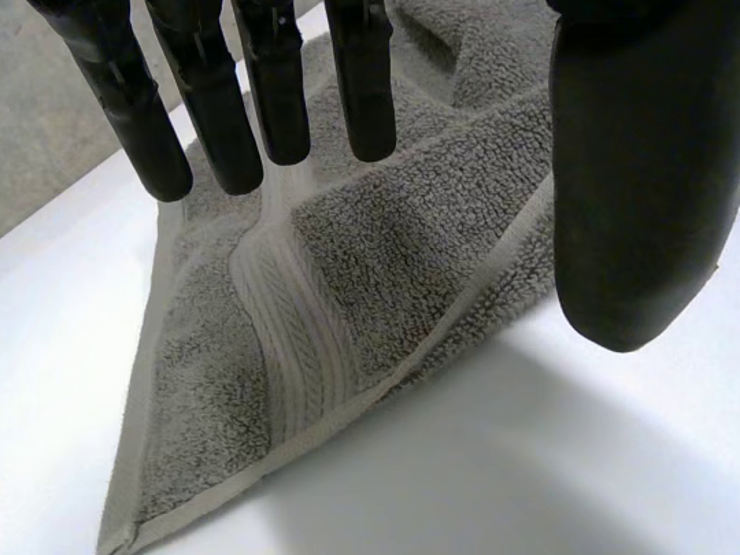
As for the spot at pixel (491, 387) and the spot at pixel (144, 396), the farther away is the spot at pixel (144, 396).
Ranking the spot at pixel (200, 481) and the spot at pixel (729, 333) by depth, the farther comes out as the spot at pixel (200, 481).
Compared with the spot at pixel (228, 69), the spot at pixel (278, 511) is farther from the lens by one inch.
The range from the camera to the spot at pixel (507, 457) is five inches.
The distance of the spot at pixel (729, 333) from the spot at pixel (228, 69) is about six inches.
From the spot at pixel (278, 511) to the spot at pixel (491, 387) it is three inches.
